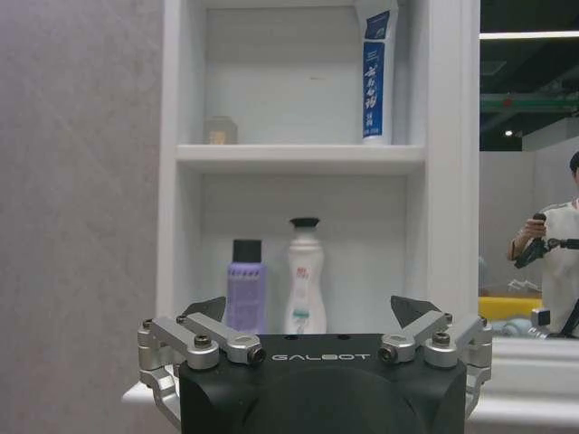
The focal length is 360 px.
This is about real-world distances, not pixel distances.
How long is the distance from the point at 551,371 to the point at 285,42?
0.488m

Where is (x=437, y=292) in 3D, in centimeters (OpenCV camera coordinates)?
(15.0, 7.3, 36.5)

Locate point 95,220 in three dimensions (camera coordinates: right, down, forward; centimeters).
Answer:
(-27.0, -0.2, 48.7)

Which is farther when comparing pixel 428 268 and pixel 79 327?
pixel 79 327

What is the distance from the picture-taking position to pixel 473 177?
361 millimetres

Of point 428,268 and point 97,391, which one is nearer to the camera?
point 428,268

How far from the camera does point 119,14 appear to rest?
49.7cm

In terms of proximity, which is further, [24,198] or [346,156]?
[24,198]

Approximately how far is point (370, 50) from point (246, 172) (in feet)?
0.739

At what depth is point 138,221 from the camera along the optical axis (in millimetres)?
483

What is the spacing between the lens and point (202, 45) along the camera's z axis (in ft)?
1.542

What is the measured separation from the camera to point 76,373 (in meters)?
0.477

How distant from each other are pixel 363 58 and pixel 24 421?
66.4 cm

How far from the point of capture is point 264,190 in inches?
19.06

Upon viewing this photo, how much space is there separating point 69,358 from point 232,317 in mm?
260

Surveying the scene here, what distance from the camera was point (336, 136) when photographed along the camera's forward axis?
1.557 feet

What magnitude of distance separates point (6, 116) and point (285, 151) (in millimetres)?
419

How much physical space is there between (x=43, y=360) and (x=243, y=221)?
0.332 m

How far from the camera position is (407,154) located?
381 millimetres

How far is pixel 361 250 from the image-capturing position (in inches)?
18.62

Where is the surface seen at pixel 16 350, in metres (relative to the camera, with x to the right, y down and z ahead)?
(-0.377, 0.177, 0.484)
